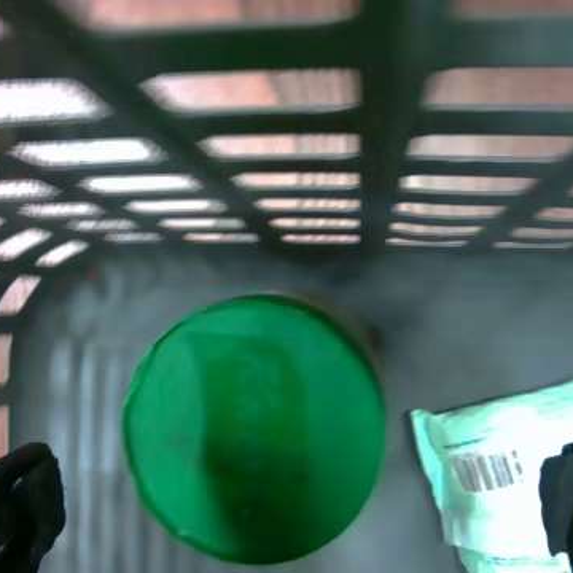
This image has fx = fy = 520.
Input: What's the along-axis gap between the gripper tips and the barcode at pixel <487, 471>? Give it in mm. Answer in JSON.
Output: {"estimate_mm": 60}
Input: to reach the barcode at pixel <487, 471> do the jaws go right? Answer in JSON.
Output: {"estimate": true}
